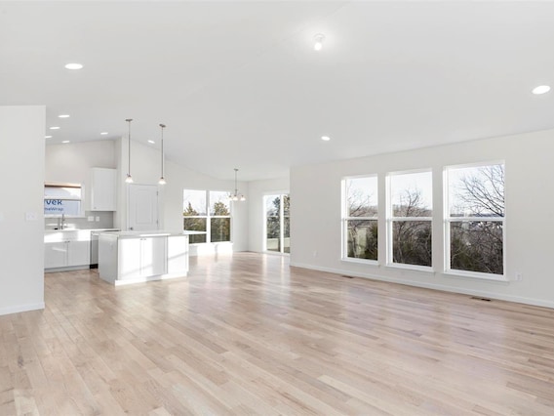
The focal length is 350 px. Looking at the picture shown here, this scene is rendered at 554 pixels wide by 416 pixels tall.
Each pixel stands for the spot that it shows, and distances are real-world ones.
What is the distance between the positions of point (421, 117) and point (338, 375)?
12.1ft

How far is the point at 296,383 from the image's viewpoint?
2602 mm

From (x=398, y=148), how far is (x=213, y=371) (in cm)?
496

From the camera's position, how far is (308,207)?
8176 millimetres

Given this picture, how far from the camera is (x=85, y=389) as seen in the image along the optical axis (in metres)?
2.54

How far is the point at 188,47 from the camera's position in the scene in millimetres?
3147

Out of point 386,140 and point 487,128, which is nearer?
point 487,128

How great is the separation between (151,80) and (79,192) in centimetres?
550

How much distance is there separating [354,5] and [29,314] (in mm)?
4969

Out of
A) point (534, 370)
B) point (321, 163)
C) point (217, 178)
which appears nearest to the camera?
point (534, 370)

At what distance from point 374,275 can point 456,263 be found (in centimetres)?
157

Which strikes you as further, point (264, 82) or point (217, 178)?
point (217, 178)

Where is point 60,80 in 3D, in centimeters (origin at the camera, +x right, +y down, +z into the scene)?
(-220, -130, 368)

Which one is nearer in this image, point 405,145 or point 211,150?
point 405,145

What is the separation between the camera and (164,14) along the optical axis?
2490 millimetres

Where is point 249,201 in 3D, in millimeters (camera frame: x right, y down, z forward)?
(-922, -212, 11917)

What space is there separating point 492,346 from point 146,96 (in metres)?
4.96

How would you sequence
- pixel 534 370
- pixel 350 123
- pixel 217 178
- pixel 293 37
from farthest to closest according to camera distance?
pixel 217 178 > pixel 350 123 > pixel 293 37 > pixel 534 370

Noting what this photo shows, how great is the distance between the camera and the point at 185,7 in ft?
7.99

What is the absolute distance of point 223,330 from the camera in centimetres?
378

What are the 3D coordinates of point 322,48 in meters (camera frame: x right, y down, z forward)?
(0.46, -1.61, 3.58)

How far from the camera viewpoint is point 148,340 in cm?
351

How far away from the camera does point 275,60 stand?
3.94 m
